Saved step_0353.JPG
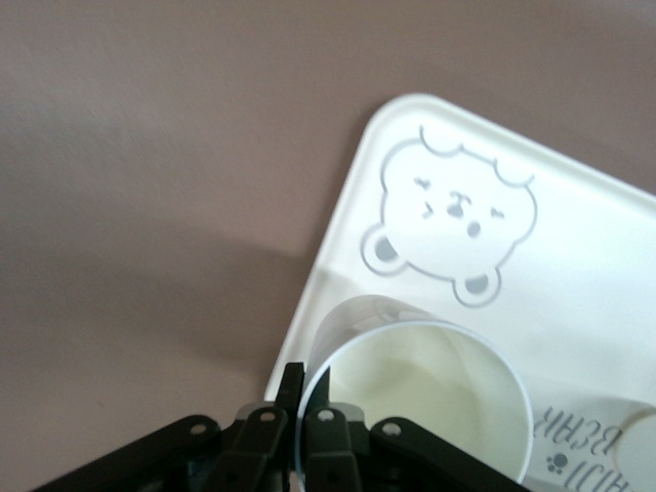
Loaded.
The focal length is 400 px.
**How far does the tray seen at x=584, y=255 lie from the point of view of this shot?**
Approx. 24.5cm.

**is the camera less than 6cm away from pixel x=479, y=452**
No.

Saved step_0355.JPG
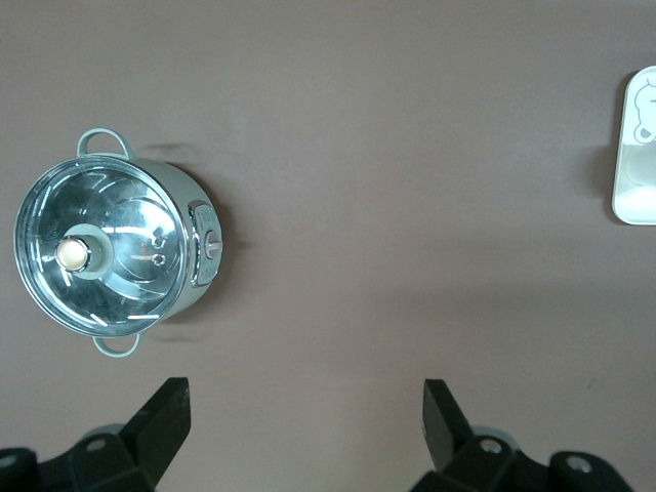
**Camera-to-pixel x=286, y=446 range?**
Approx. 68.3cm.

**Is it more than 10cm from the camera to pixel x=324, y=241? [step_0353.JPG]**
Yes.

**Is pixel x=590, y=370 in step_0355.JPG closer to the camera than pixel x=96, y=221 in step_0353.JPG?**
No.

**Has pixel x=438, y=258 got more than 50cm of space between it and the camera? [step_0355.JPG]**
Yes.

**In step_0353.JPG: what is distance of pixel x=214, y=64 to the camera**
Approx. 21.5cm.

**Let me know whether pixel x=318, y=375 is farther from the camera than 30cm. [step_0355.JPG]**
Yes.

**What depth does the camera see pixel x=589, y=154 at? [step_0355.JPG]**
Approx. 57.9cm.

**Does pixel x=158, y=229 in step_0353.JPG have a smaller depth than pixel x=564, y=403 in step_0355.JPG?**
Yes.

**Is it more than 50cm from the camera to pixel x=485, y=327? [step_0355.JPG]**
Yes.

